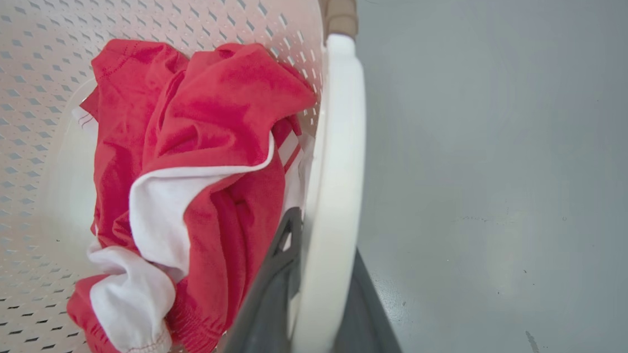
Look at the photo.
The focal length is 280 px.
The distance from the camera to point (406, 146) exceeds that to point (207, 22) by 2.7 in.
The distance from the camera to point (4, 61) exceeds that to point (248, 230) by 1.5 in.
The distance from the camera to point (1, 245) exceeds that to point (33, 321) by 1.1 in.
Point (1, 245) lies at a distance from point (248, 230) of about 8.2 in.
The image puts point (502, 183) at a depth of 7.7 in.
